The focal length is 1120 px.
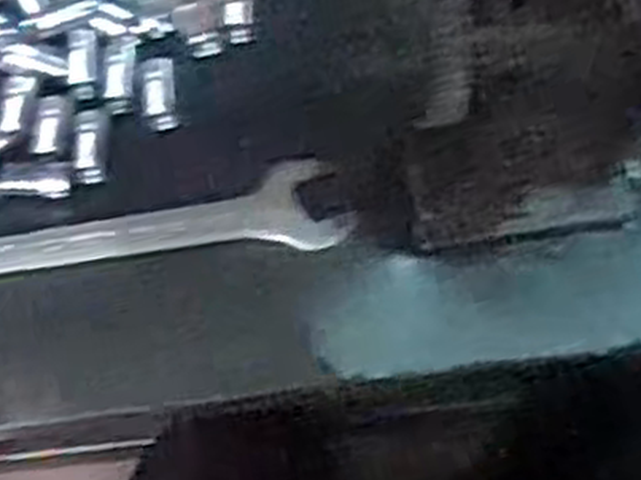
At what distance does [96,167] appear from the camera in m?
0.427

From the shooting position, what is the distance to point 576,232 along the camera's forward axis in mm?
452

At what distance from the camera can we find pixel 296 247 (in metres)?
0.429

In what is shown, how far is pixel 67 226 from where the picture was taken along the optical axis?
0.423 m

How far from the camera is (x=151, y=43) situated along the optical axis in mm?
457

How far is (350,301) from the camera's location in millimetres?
431

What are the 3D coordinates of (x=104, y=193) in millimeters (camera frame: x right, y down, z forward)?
(-85, -19, 429)

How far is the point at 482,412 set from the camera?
0.630m

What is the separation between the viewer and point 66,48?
443 millimetres

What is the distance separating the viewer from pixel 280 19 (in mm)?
463

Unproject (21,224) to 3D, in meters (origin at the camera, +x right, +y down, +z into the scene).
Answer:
(-0.115, -0.006, 0.419)

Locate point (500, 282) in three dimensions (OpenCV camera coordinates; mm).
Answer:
(66, 16, 444)
